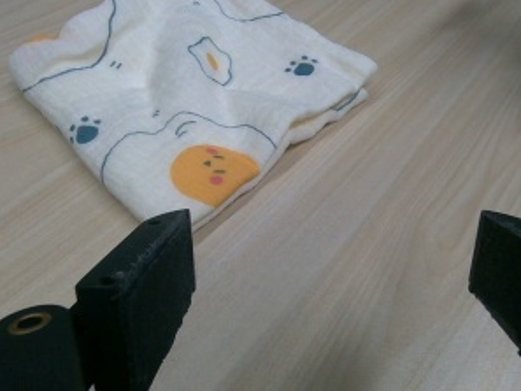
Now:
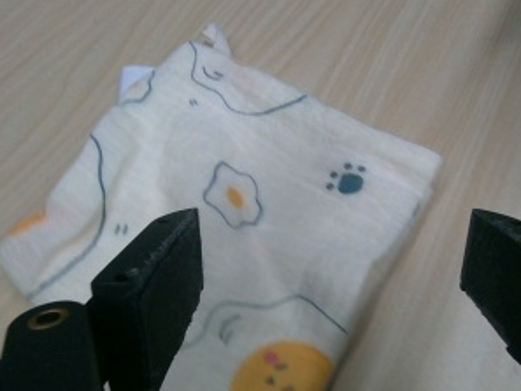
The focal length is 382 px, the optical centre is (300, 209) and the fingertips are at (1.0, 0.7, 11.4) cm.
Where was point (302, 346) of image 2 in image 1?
[239, 154]
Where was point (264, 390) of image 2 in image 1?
[201, 167]
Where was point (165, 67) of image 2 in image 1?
out of view
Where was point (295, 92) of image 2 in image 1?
[276, 9]
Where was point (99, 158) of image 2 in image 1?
[112, 11]
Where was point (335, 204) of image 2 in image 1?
[289, 80]
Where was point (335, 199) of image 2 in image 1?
[290, 77]
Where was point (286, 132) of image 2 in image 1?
[263, 33]
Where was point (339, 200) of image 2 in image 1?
[292, 78]
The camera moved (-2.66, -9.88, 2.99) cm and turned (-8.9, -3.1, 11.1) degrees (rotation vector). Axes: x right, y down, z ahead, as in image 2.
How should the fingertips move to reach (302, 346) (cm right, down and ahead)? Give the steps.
In image 1: (239, 154)
Lens distortion: small
With the camera's turn undone = (239, 154) rotated by (8.9, 3.1, -11.1) degrees = (243, 104)
Shift in y = 104 − 346 = -242 px
Pixels from centre = 104 − 209 = -105 px
Depth = (focal length × move down − pixels from centre × move ahead) / shift = (382 × (-9.88) − (-105) × 2.99) / (-242) = (-3774.16 − (-313.95)) / (-242) = -3460.21 / (-242) = 14.3 cm
Right of the camera = (x − centre x) × depth / focal length = (302 − 300) × 14.3 / 382 = 0.1 cm
Down from the camera = (y − centre y) × depth / focal length = (346 − 209) × 14.3 / 382 = 5.1 cm
Offset = (right, down, depth) − fingertips = (0.1, 5.1, 14.3) − (1.0, 0.7, 11.4) = (-0.9, 4.4, 2.9) cm
Between the fingers? no
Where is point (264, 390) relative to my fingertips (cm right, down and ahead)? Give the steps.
In image 1: (201, 167)
Lens distortion: small
With the camera's turn undone = (201, 167) rotated by (8.9, 3.1, -11.1) degrees = (208, 125)
Shift in y = 125 − 390 = -265 px
Pixels from centre = 125 − 209 = -84 px
Depth = (focal length × move down − pixels from centre × move ahead) / shift = (382 × (-9.88) − (-84) × 2.99) / (-265) = (-3774.16 − (-251.16)) / (-265) = -3523 / (-265) = 13.3 cm
Right of the camera = (x − centre x) × depth / focal length = (264 − 300) × 13.3 / 382 = -1.3 cm
Down from the camera = (y − centre y) × depth / focal length = (390 − 209) × 13.3 / 382 = 6.3 cm
Offset = (right, down, depth) − fingertips = (-1.3, 6.3, 13.3) − (1.0, 0.7, 11.4) = (-2.3, 5.6, 1.9) cm
Between the fingers? no
